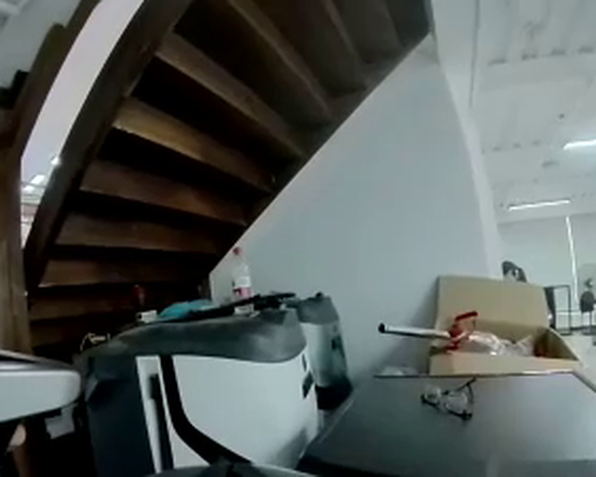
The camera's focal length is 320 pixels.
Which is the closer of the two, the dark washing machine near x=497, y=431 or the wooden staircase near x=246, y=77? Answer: The dark washing machine.
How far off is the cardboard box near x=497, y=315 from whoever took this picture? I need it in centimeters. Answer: 152 cm.
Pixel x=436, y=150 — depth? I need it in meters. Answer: 1.87 m.
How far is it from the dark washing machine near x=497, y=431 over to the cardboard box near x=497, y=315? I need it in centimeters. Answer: 124 cm.
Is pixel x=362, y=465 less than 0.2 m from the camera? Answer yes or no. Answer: No.
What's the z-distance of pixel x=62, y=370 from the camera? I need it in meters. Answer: 0.14 m.
